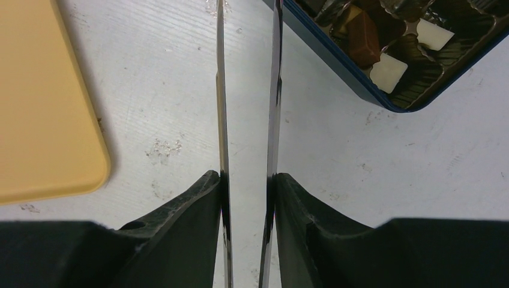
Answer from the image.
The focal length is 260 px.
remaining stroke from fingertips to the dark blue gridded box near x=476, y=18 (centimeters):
10.6
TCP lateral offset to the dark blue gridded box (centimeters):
16.4 right
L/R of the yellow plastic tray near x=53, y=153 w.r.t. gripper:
left
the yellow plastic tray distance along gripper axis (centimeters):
7.9
